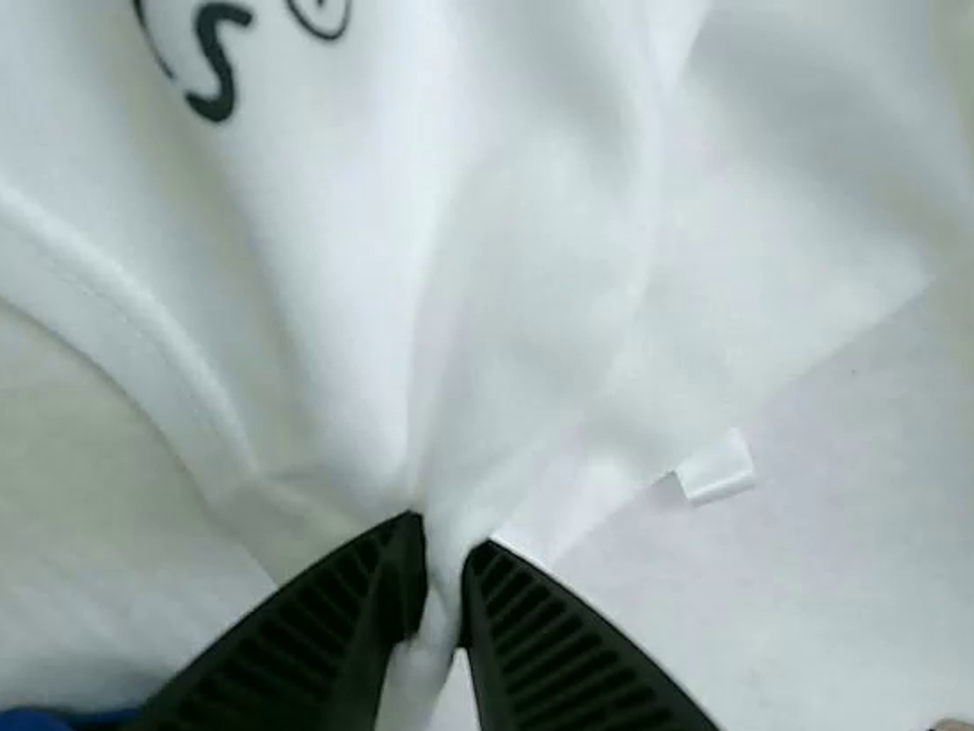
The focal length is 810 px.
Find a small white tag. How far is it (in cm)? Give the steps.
Location: (718, 470)
Edges: (682, 488), (749, 454)
Size in the image = sqrt((749 - 682)^2 + (488 - 454)^2) = 75 px
Real size ≈ 1.4 cm
Depth = focal length * real size / size in the image = 810 * 1.4 / 75 = 15.1 cm
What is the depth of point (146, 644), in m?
0.165
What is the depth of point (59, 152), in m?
0.133
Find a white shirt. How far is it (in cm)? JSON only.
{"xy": [493, 267], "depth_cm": 14.3}
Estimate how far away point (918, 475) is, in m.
0.158
